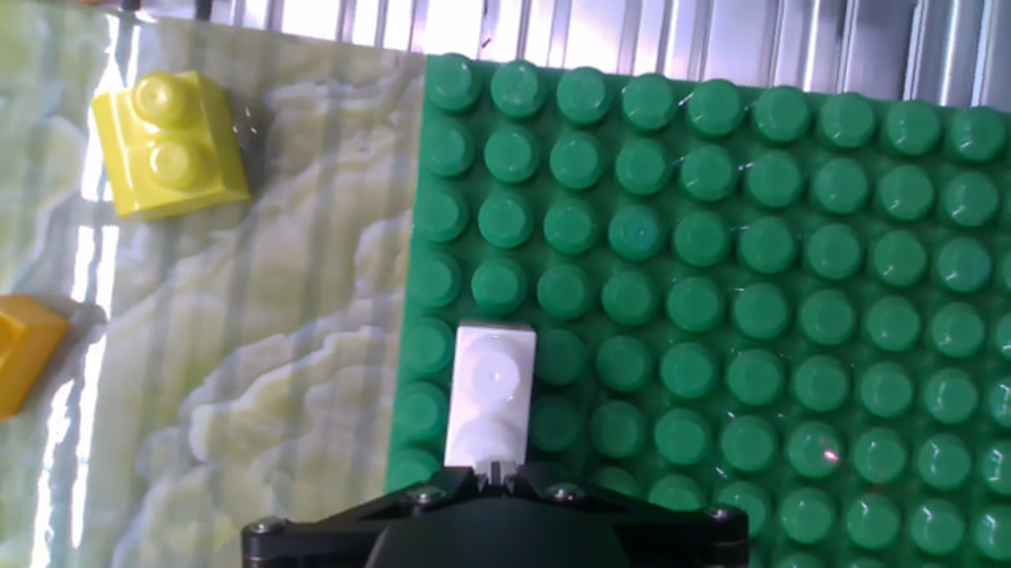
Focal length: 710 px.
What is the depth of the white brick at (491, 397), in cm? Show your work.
Real size ≈ 3.2 cm
Edge pixels: (450, 393), (530, 401)
Apparent size = √((530 − 450)² + (401 − 393)²) = 80 px
Depth = focal length × real size ÷ apparent size = 710 × 3.2 ÷ 80 = 28.4 cm
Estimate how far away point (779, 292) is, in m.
0.34
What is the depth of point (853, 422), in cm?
35.0
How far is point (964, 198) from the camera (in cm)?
34.6
